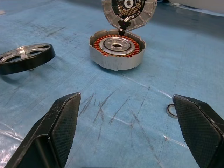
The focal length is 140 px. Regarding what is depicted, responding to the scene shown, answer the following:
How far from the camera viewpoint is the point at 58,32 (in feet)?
1.04

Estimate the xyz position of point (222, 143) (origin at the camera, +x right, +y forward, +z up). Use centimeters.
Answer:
(4.8, 5.8, -2.6)

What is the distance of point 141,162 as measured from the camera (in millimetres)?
138

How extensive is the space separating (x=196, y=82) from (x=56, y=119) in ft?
0.78

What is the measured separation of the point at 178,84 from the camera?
0.22m

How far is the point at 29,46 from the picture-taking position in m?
0.22

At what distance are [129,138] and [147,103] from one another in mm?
57

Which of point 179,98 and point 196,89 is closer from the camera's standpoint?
point 179,98

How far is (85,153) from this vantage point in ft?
0.46

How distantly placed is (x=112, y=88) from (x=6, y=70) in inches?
5.53

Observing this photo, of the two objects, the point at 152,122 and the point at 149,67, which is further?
the point at 149,67

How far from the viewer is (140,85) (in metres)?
0.21

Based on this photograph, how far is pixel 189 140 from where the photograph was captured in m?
0.08

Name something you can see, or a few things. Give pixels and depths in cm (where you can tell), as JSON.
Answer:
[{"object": "motor housing", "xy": [117, 49], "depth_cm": 22.5}, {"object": "small metal ring", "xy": [171, 110]}]

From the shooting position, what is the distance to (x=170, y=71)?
0.805 ft

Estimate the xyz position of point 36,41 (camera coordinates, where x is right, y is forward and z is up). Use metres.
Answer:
(-0.152, 0.284, 0.088)

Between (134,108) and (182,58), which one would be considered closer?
(134,108)

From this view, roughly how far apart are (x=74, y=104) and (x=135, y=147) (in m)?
0.09
